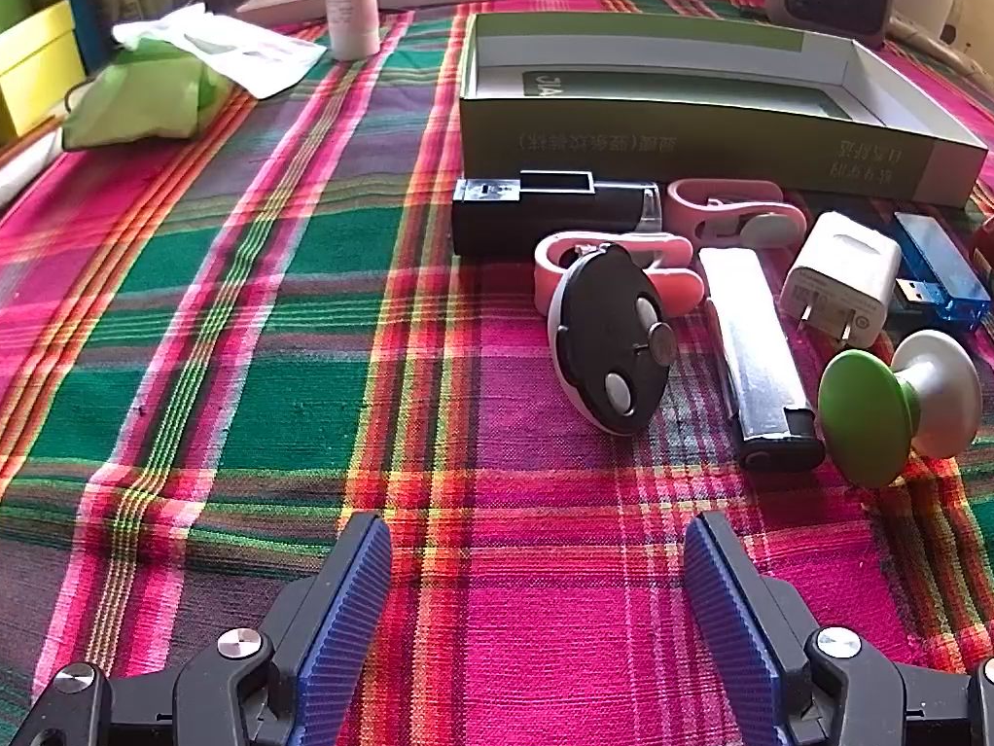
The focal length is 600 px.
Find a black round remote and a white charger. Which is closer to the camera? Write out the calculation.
Black round remote: pixel (612, 352), depth ~ 13.6 cm
White charger: pixel (840, 279), depth ~ 15.7 cm
Comparison: 13.6 < 15.7
Closer: black round remote
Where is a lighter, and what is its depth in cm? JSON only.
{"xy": [763, 362], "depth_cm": 14.9}
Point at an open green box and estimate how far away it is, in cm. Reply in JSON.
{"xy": [719, 128], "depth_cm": 20.6}
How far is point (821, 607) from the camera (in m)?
0.112
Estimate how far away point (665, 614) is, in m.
0.114
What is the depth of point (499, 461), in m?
0.140
